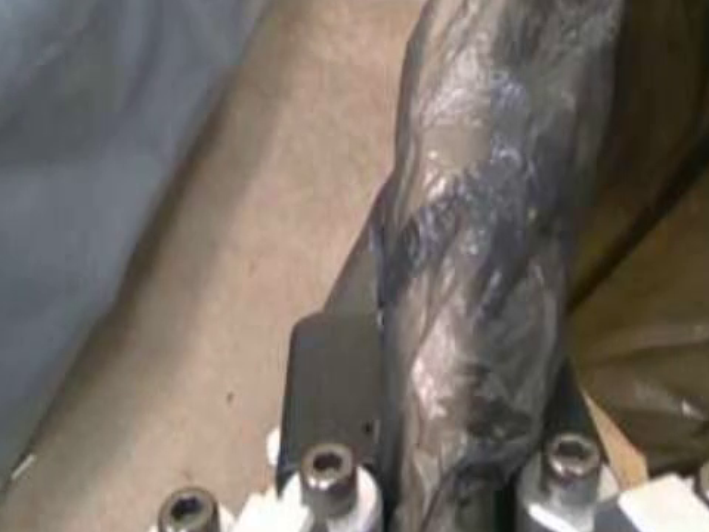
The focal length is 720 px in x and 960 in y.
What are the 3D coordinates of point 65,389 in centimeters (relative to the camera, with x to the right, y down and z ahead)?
(-26.2, 8.5, 65.7)

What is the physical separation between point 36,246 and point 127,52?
0.151 meters

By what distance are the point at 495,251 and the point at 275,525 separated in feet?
0.145

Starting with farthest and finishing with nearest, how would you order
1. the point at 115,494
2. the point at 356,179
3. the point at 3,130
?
the point at 356,179
the point at 115,494
the point at 3,130

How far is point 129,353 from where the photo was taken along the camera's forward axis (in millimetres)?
672

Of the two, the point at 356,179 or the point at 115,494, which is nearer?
the point at 115,494

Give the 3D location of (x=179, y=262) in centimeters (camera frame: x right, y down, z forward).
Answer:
(-17.6, -0.2, 73.1)

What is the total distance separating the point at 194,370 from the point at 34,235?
0.703ft

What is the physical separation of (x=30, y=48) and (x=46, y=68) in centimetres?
1.5

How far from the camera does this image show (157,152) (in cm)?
60.6

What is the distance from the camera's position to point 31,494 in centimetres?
59.7

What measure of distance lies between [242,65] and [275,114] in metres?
0.097

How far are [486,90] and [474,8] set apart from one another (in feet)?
0.048

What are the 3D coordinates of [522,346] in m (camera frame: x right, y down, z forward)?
(0.025, 0.009, 0.107)

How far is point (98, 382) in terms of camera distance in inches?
25.90

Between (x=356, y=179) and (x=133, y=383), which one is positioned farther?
(x=356, y=179)

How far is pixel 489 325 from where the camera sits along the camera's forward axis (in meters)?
0.107

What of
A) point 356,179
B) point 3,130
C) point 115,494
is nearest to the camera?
point 3,130

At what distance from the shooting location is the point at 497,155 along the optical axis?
11.5 centimetres

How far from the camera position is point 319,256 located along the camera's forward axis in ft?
2.375

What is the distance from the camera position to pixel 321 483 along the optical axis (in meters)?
0.102

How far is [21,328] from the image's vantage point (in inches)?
18.38
